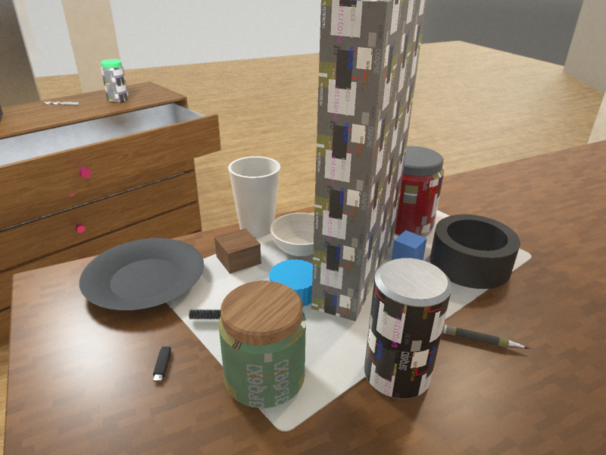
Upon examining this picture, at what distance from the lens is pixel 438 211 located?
0.758 meters

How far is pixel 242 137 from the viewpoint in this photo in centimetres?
302.1

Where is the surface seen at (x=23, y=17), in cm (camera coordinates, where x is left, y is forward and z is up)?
(275.3, 463.2, 207.3)

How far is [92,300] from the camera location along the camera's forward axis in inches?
21.10

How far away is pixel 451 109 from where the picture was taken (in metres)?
3.595

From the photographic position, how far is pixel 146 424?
42.1 centimetres

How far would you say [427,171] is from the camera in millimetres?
638

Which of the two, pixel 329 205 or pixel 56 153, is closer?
pixel 329 205

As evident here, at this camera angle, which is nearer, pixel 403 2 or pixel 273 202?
pixel 403 2

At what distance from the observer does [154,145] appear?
1326 mm

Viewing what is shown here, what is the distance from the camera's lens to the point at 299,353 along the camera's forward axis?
42.0 centimetres

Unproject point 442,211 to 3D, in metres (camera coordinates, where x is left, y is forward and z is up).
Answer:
(-0.227, 0.762, 0.025)

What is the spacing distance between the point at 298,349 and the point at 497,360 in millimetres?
223

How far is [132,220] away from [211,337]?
118.4 cm

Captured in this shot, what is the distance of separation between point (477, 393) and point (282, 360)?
0.200 metres

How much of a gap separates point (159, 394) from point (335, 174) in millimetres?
270

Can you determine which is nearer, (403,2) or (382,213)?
(403,2)

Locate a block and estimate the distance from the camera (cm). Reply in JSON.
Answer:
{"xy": [238, 250], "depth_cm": 59.9}

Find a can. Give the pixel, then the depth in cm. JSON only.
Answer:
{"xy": [405, 326], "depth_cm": 39.5}
